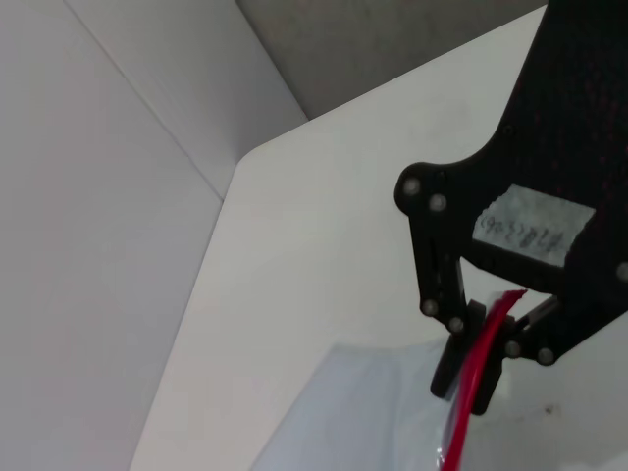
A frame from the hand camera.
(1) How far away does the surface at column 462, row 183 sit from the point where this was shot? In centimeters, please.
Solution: 8.4 centimetres
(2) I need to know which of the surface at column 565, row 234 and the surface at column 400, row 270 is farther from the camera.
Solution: the surface at column 400, row 270
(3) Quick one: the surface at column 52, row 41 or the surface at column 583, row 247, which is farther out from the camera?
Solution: the surface at column 52, row 41
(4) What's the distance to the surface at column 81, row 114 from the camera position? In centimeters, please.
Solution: 29.2 centimetres
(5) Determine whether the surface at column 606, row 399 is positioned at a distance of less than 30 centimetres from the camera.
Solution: yes
